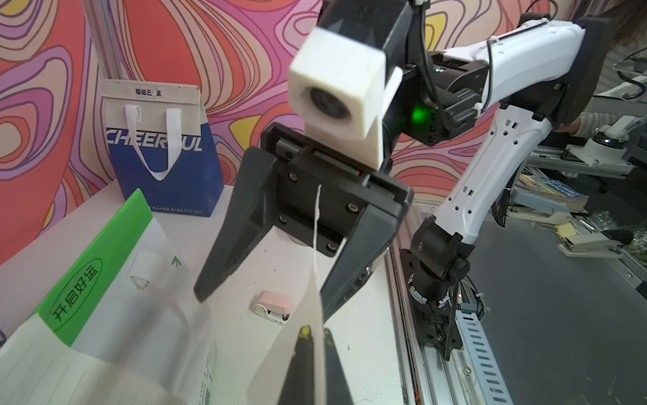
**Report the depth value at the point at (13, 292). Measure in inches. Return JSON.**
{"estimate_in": 17.6}

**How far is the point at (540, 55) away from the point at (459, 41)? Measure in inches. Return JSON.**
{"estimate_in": 12.4}

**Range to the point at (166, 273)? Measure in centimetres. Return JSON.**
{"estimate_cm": 27.3}

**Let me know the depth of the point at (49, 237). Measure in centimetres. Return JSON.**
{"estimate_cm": 54.4}

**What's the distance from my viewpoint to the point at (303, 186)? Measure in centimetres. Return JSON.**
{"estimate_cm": 17.7}

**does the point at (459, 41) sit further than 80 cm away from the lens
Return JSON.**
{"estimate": false}

